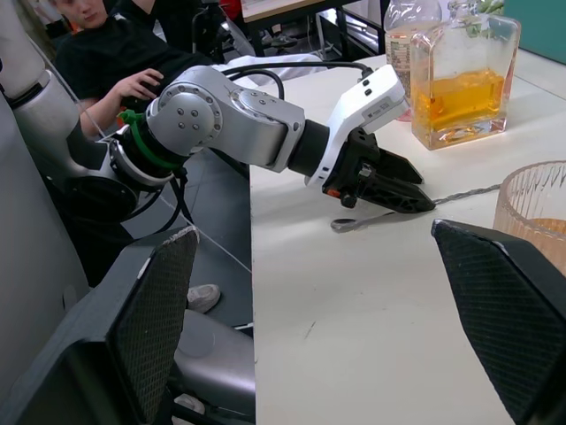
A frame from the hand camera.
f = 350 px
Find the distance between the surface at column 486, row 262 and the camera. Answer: 3.0 inches, roughly.
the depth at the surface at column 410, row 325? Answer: Somewhere near 9.3 inches.
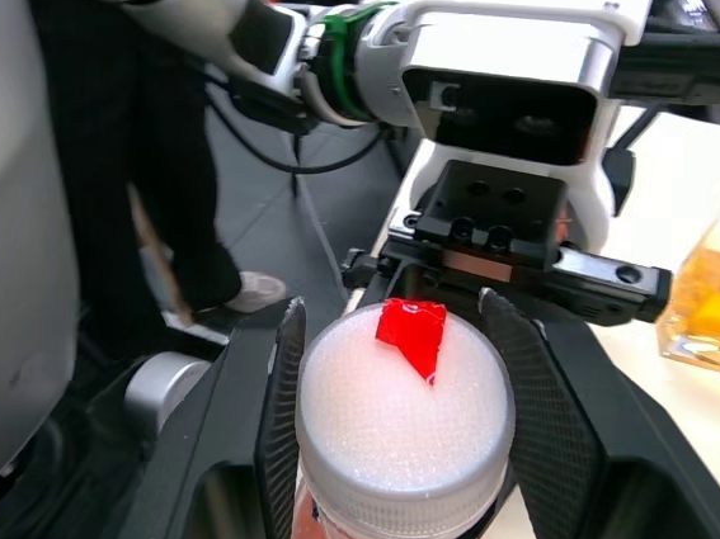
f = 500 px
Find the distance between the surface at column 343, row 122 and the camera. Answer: 12.4 inches, roughly.
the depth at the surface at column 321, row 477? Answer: Somewhere near 3.0 inches.
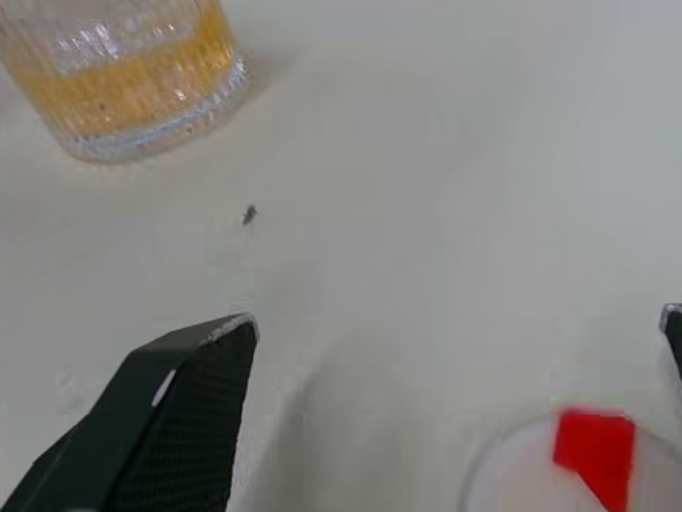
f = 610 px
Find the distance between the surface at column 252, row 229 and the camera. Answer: 6.5 inches, roughly.
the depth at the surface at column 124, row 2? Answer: Somewhere near 6.8 inches.
